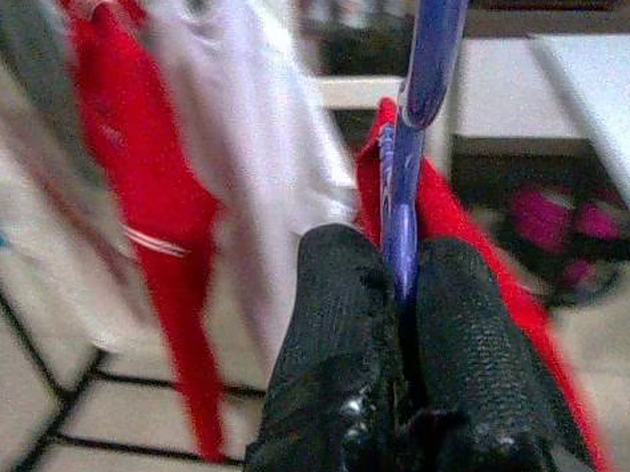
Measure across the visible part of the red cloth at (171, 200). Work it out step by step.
Actual span: about 8.1 cm
Edges: (122, 219), (203, 189)
Span in pixels = sqrt((203 - 122)^2 + (219 - 189)^2) = 86 px
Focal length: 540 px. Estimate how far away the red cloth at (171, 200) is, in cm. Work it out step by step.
Depth = focal length * actual span / span in pixels = 540 * 8.1 / 86 = 50.9 cm
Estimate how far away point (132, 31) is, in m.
0.51
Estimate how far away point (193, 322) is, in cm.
66.8
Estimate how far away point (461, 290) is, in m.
0.07
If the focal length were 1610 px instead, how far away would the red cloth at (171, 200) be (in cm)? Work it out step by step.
Depth = focal length * actual span / span in pixels = 1610 * 8.1 / 86 = 151.6 cm
